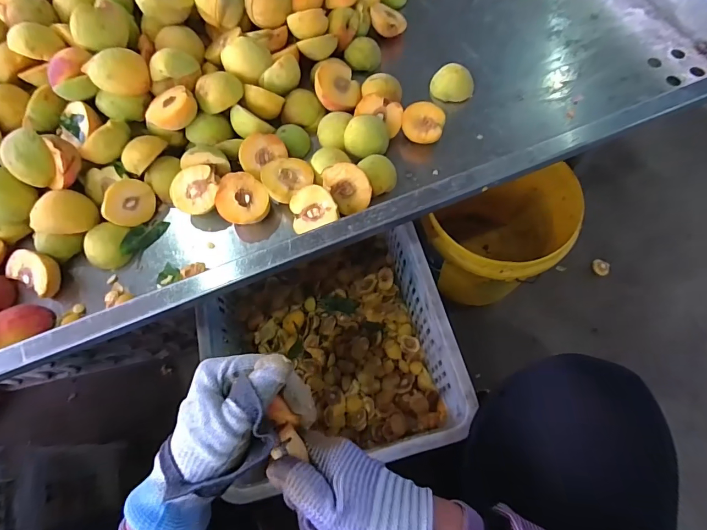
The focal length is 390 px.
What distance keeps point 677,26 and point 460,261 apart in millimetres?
493

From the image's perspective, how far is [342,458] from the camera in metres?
0.291

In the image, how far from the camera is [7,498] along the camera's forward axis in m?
0.498

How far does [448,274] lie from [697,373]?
53.8 centimetres

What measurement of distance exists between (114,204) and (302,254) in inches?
10.10

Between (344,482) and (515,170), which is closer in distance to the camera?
(344,482)

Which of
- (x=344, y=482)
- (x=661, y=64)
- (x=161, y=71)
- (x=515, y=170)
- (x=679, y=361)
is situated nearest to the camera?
(x=344, y=482)

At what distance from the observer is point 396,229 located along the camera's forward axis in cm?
69.2

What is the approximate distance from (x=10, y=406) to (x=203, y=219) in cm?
71.2

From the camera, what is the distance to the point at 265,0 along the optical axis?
54.3 cm

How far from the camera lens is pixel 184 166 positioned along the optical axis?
50.1 cm

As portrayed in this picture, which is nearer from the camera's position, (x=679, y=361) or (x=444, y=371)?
(x=444, y=371)

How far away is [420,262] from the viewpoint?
60.7 centimetres

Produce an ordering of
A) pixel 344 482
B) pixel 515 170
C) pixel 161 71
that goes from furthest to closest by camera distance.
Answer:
pixel 161 71 → pixel 515 170 → pixel 344 482

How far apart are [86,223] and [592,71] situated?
29.44 inches

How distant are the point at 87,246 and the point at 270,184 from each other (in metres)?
0.241

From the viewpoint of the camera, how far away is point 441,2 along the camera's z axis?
657 millimetres

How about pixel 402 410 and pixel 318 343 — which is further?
pixel 318 343

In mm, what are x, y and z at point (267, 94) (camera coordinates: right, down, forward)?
(-116, -229, 527)

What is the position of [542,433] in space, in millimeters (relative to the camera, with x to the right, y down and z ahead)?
(178, 158, 368)

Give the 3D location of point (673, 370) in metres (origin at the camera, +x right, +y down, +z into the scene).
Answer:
(0.644, 0.212, 0.789)

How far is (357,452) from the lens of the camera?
29.7 cm

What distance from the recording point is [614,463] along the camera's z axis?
1.138 feet
